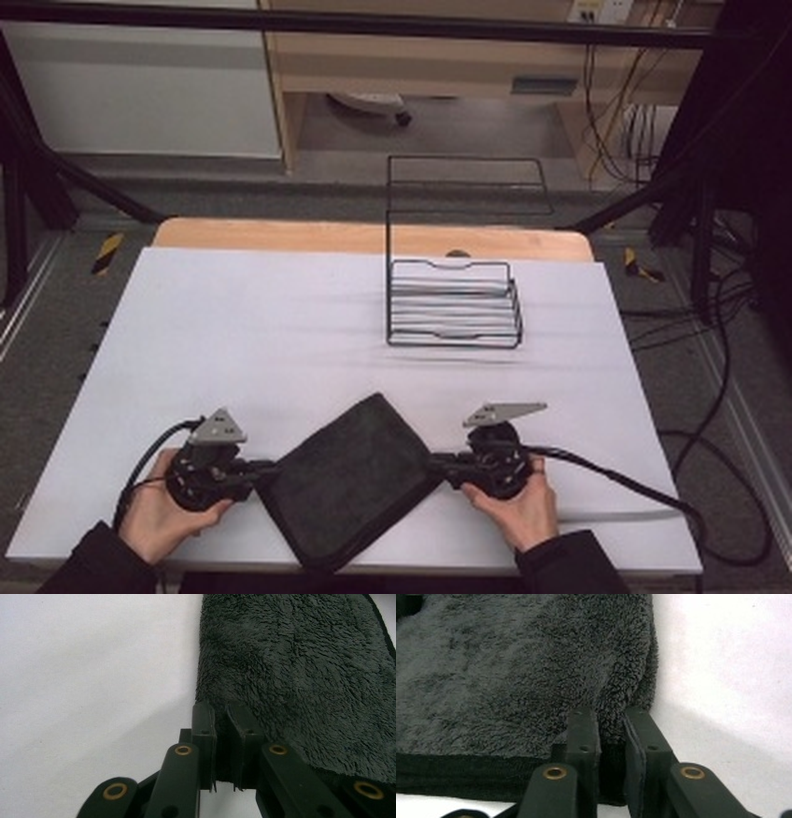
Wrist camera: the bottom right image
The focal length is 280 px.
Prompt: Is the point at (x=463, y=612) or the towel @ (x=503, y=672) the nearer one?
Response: The closer one is the towel @ (x=503, y=672).

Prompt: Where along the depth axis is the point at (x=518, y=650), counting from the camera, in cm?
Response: It's roughly 13.3 cm from the lens.

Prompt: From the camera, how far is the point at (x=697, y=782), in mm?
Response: 64 mm from the camera.

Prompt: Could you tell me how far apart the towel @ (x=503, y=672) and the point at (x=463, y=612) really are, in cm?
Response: Roughly 8.1 cm.

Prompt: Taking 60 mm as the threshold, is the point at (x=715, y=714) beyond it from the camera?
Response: yes

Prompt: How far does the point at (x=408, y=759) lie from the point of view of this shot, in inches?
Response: Roughly 4.8 in from the viewpoint.

